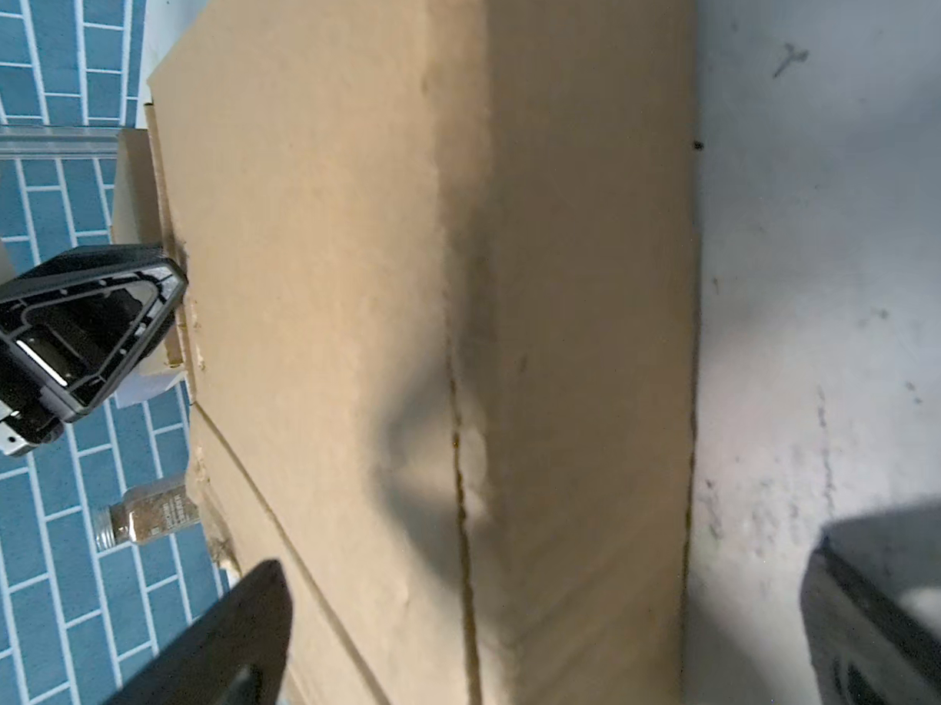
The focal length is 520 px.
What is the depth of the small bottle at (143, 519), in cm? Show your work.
Real size ≈ 5.8 cm
Edge pixels: (133, 488), (151, 541)
Apparent size = sqrt((151 - 133)^2 + (541 - 488)^2) = 56 px
Depth = focal length * real size / apparent size = 520 * 5.8 / 56 = 53.9 cm
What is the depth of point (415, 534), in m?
0.094
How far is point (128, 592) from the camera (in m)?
0.685
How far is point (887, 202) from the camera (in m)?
0.080
